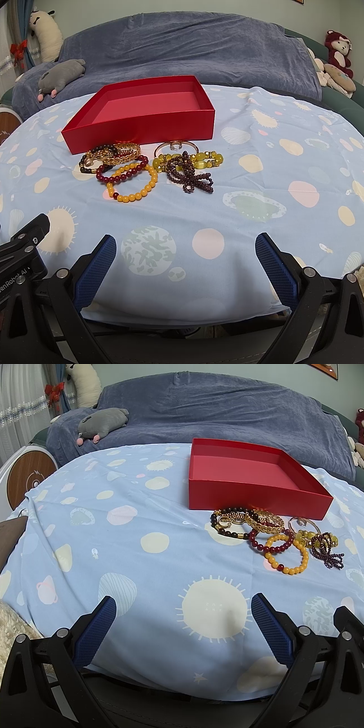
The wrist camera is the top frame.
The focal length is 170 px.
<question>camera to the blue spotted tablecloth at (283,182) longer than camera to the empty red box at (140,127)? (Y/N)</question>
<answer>N</answer>
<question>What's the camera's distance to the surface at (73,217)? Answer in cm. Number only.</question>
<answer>17.2</answer>
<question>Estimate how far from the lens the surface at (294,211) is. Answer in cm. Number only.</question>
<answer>16.6</answer>
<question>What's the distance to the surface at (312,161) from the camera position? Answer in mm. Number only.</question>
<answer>226</answer>
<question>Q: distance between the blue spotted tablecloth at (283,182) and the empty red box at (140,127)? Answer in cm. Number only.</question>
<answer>20.9</answer>
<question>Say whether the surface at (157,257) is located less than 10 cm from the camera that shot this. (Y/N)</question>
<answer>N</answer>
